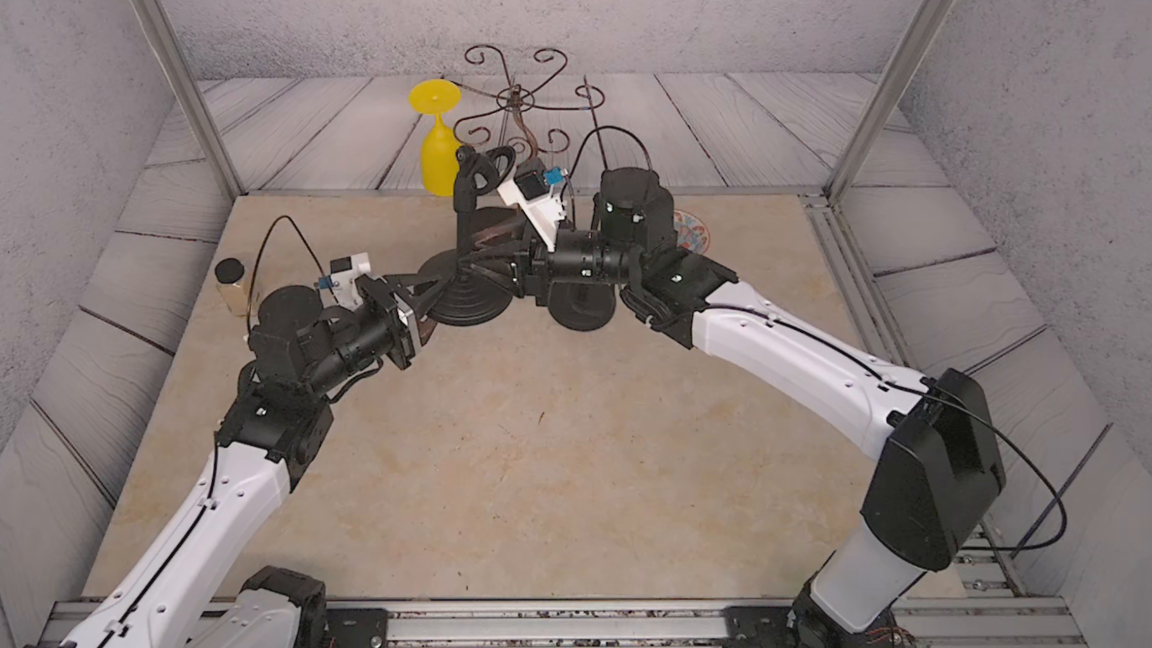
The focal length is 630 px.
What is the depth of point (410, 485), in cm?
87.7
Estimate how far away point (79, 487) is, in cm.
81.6
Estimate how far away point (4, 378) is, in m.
0.690
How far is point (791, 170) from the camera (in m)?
1.244
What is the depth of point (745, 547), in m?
0.819
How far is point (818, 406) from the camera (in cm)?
50.8
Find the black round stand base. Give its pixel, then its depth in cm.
(587, 306), 106.4 cm
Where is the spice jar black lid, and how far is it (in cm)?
(230, 270), 99.2 cm
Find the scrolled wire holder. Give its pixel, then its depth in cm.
(523, 102), 92.1 cm
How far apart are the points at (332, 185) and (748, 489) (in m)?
0.911
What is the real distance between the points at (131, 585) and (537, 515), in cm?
52.4
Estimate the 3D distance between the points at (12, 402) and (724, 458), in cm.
88.9
